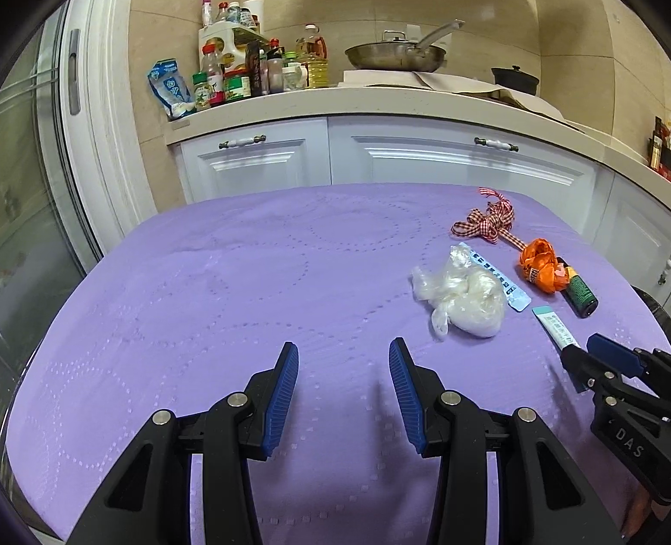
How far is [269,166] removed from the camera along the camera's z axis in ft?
1.907

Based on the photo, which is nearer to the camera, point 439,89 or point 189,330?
point 189,330

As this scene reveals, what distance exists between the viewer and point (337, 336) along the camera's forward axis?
7.04 inches

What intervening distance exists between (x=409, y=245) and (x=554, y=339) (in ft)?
0.556

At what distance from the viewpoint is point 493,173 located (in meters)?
0.538

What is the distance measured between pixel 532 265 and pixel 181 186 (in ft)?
2.574

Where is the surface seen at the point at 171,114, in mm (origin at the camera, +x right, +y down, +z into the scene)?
(-410, -398, 479)

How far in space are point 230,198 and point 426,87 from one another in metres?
0.527

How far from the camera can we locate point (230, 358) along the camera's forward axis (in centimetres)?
16.6

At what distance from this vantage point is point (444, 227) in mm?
297

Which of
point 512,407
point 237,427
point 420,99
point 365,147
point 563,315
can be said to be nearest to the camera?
point 237,427

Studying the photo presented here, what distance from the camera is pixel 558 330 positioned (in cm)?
15.1

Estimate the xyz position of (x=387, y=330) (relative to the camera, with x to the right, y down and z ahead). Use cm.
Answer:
(3.7, 4.1, 18.0)

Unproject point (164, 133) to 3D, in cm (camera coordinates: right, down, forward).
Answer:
(-44.7, -36.7, 51.4)

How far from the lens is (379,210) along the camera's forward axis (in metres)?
0.336

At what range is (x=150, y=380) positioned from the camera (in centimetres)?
14.8

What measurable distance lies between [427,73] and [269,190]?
0.536 m

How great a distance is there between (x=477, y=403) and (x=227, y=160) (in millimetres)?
676

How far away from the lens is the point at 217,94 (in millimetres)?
518

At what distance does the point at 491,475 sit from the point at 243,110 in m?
0.688

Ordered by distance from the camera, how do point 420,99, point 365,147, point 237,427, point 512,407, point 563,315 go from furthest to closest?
1. point 365,147
2. point 420,99
3. point 563,315
4. point 512,407
5. point 237,427

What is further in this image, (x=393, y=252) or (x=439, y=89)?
(x=439, y=89)
